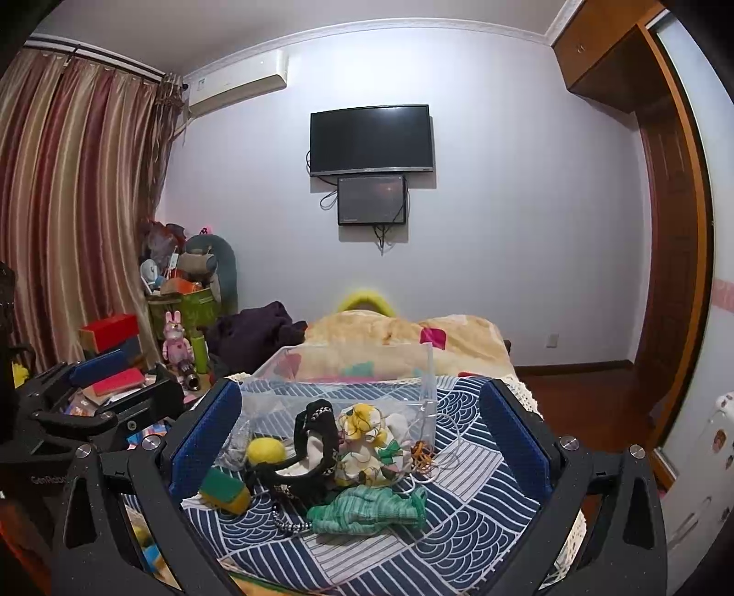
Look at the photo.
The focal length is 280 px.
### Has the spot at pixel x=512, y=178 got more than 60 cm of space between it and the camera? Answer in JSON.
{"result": true}

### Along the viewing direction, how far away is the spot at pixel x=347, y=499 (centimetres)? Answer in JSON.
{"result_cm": 21.0}

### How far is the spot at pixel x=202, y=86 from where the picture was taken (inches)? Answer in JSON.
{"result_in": 56.9}

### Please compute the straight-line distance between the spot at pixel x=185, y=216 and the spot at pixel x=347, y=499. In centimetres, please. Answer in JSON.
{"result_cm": 229.6}

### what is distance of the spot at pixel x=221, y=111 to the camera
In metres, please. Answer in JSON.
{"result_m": 1.620}

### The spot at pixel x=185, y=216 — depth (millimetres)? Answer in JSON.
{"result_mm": 1851}

